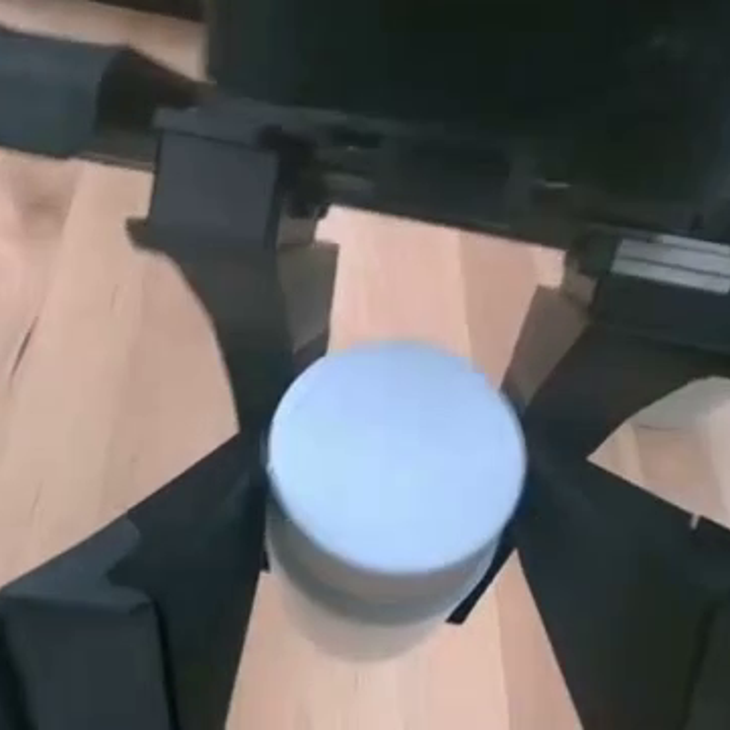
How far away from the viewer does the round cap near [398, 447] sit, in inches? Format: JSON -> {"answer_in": 3.7}
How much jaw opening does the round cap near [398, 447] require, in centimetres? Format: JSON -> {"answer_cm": 3.6}
